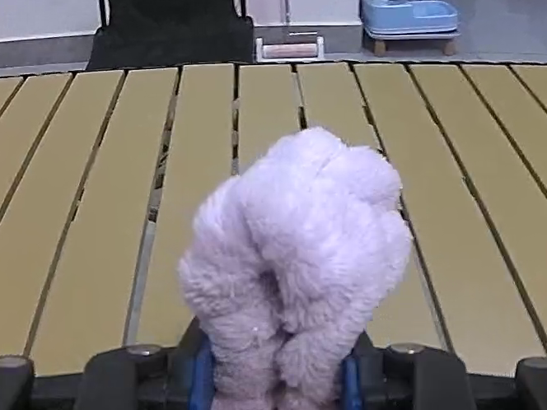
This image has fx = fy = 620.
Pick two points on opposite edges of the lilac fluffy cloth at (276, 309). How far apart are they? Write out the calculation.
Actual size ≈ 4.0 cm
Edge pixels: (182, 293), (368, 325)
Size in pixels = √((368 - 182)² + (325 - 293)²) = 189 px
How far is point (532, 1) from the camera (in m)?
2.511
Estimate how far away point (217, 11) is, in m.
1.332
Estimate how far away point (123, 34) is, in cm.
133.4
